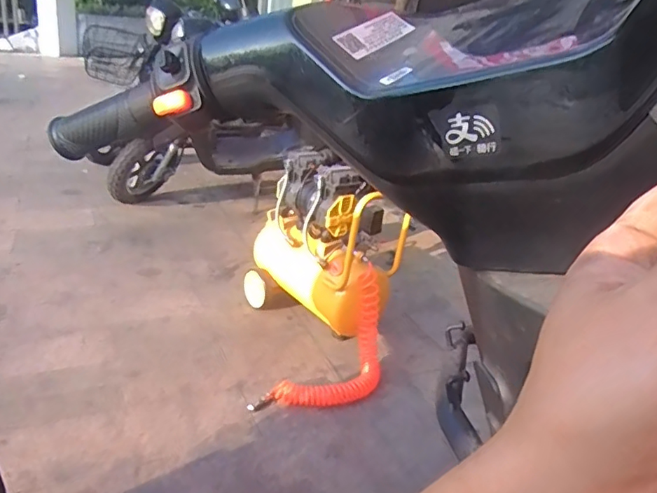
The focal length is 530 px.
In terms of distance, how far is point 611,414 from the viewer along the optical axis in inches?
5.84

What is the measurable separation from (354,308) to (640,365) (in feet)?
4.630

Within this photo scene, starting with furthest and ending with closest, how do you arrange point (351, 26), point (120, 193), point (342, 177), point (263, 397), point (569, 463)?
point (120, 193) → point (342, 177) → point (263, 397) → point (351, 26) → point (569, 463)

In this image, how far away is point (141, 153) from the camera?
91.80 inches

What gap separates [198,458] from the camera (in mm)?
1223

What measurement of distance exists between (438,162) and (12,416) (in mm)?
1304

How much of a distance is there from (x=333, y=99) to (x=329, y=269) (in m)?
1.284

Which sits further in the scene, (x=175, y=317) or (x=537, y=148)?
(x=175, y=317)

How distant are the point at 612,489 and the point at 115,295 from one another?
5.748 feet

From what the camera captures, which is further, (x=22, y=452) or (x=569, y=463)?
(x=22, y=452)

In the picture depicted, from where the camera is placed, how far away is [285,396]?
142.7cm

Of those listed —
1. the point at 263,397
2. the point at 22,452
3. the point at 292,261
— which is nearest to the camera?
the point at 22,452

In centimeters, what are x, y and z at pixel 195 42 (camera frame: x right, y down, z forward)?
(-8.8, -13.5, 35.3)

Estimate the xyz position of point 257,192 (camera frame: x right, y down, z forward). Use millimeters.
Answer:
(-353, -270, 2657)

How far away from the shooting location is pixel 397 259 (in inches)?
66.63

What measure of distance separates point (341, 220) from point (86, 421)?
859mm

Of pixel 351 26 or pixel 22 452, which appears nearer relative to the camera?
pixel 351 26

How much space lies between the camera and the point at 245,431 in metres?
1.310

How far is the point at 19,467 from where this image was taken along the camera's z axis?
111.8cm

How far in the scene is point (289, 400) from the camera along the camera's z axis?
1.419 meters

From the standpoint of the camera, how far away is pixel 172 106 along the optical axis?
360 millimetres

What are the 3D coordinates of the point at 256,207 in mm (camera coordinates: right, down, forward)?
(-345, -187, 2569)

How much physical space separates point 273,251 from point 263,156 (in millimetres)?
920
